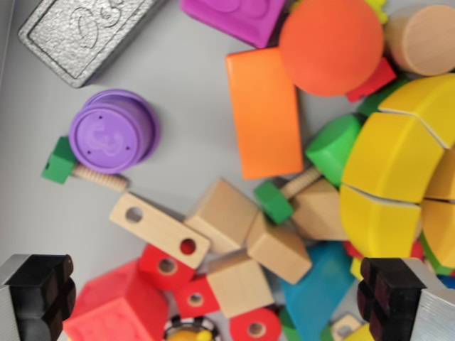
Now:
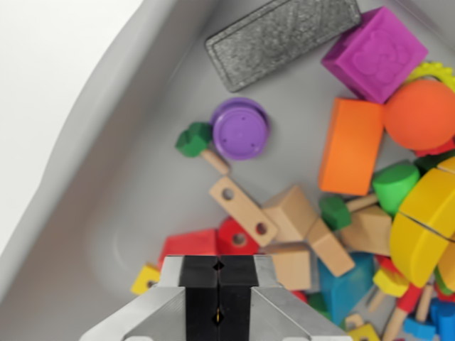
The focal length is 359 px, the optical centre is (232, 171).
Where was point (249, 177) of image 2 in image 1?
[156, 187]
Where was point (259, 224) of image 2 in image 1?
[186, 241]
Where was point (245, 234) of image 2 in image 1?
[172, 258]
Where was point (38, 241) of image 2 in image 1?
out of view
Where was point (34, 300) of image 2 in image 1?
out of view
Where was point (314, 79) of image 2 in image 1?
[190, 40]
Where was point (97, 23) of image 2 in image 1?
out of view
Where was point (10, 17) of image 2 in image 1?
out of view
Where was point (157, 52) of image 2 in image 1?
out of view
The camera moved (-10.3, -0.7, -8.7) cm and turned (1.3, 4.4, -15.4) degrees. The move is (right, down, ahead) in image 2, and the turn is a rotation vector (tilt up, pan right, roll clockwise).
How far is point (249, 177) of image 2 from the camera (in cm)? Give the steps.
Match in image 1: (156, 187)
Lens distortion: small
With the camera's turn undone = (156, 187) rotated by (-1.3, -4.4, 15.4) degrees = (124, 171)
Parallax in x = 124 - 249 = -125 px
Pixels from centre = 124 - 232 = -108 px
Depth = (focal length * move right - pixels from centre * move ahead) / parallax = (359 * (-10.3) - (-108) * (-8.7)) / (-125) = (-3697.7 - 939.6) / (-125) = -4637.3 / (-125) = 37.1 cm
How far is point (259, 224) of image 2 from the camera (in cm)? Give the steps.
Match in image 1: (186, 241)
Lens distortion: small
With the camera's turn undone = (186, 241) rotated by (-1.3, -4.4, 15.4) degrees = (139, 232)
Parallax in x = 139 - 259 = -120 px
Pixels from centre = 139 - 232 = -93 px
Depth = (focal length * move right - pixels from centre * move ahead) / parallax = (359 * (-10.3) - (-93) * (-8.7)) / (-120) = (-3697.7 - 809.1) / (-120) = -4506.8 / (-120) = 37.6 cm
